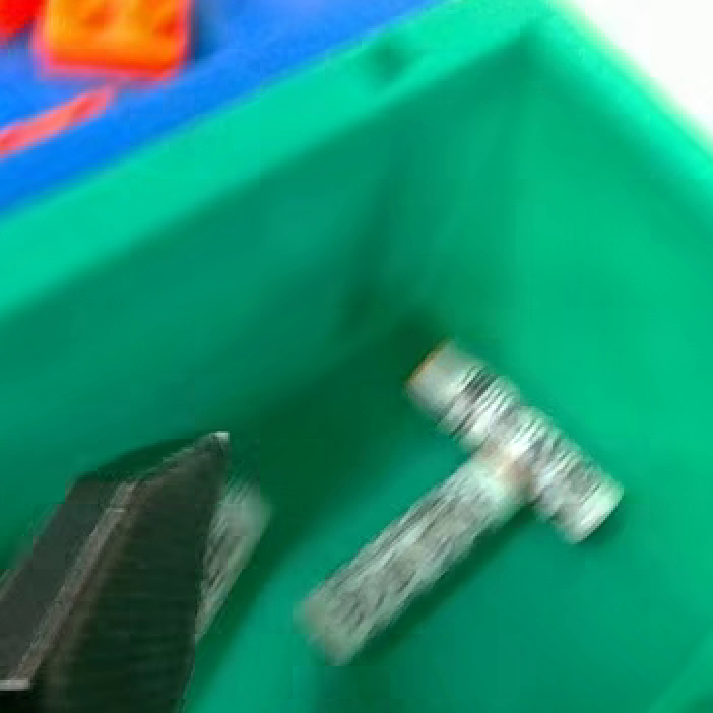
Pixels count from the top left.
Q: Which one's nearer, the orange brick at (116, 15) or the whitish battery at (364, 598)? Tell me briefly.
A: The whitish battery, by the look of it.
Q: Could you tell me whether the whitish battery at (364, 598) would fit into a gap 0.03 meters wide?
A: yep
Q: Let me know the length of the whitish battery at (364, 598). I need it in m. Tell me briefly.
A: 0.055 meters, roughly.
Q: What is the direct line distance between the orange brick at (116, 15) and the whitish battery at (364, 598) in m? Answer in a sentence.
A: I'd say 0.149 meters.
